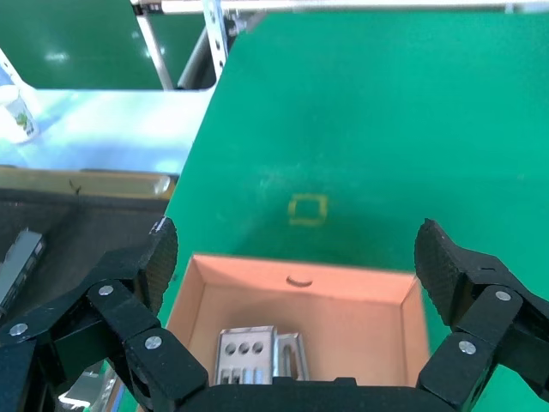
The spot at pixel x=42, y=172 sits 22.8 in from the camera.
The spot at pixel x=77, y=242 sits 19.5 in from the camera.
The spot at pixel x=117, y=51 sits 80.8 in from the camera.
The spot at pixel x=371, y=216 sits 14.4 in from the camera.
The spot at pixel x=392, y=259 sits 13.2 in from the camera.
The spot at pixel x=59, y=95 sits 30.3 in from the camera.
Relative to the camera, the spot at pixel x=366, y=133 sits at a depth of 17.4 in.
